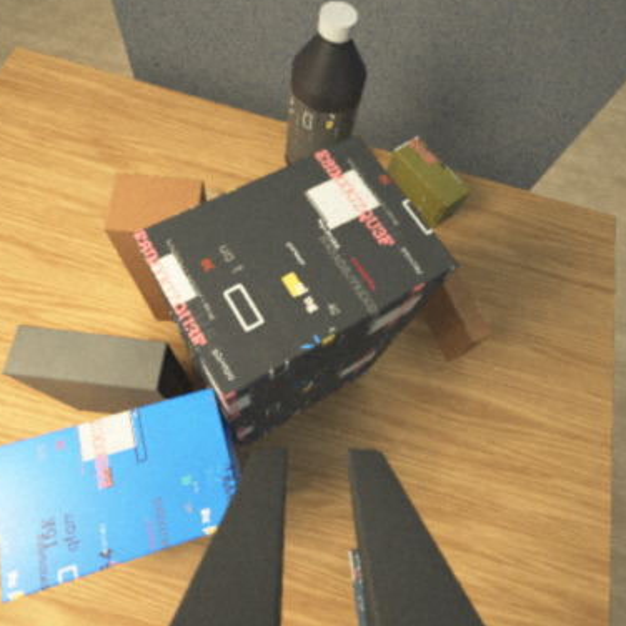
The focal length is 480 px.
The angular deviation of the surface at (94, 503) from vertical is 90 degrees.
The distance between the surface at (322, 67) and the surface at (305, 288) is 26 cm.
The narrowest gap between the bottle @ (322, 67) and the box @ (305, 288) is 13 cm.
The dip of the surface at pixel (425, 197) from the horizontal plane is 89 degrees.
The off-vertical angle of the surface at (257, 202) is 90 degrees.
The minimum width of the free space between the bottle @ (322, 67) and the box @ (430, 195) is 5 cm.
